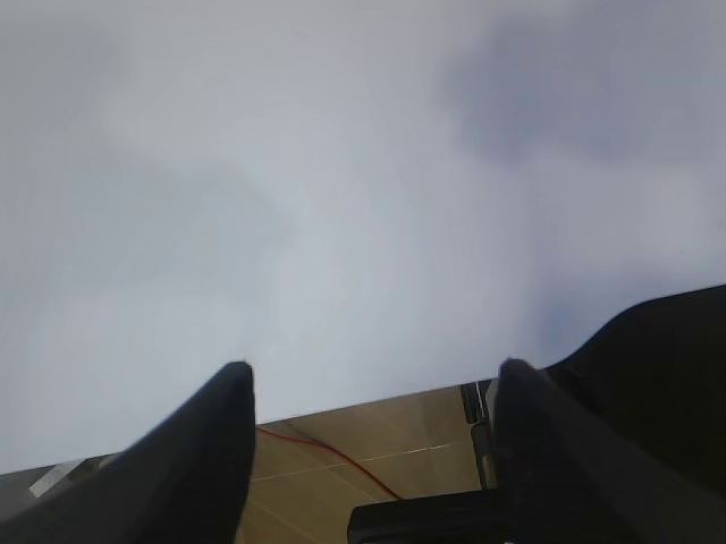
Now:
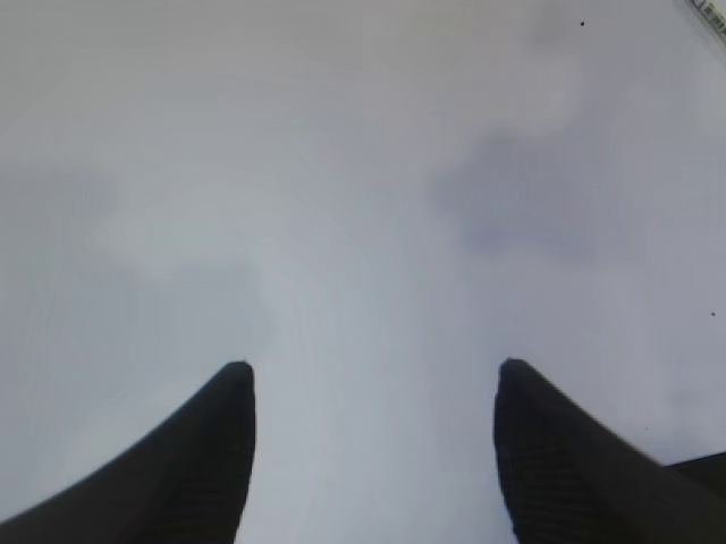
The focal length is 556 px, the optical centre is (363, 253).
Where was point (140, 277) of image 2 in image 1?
[135, 90]
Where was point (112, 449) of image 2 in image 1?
[124, 271]
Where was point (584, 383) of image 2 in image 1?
[620, 207]
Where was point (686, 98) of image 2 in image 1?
out of view
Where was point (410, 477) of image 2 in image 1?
[427, 301]
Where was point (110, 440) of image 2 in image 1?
[121, 262]
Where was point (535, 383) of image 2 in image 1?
on the gripper
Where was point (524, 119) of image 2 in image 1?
out of view
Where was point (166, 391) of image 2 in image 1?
[174, 214]
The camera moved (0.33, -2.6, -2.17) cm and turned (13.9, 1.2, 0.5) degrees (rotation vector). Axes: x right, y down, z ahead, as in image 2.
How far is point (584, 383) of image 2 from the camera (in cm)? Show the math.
Match in image 1: (620, 207)
Lens distortion: small
With the camera's turn undone = (620, 207) rotated by (-13.9, -1.2, -0.5) degrees = (608, 340)
Shift in y = 340 - 383 = -43 px
Pixels from centre = 340 - 253 = 87 px
Depth = (focal length × move down - pixels from centre × move ahead) / shift = (556 × (-2.6) - 87 × (-2.17)) / (-43) = (-1445.6 - (-188.79)) / (-43) = -1256.81 / (-43) = 29.2 cm
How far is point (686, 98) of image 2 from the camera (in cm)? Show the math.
Match in image 1: out of view, so can't triangulate
Depth by eye ≈ 31.8 cm
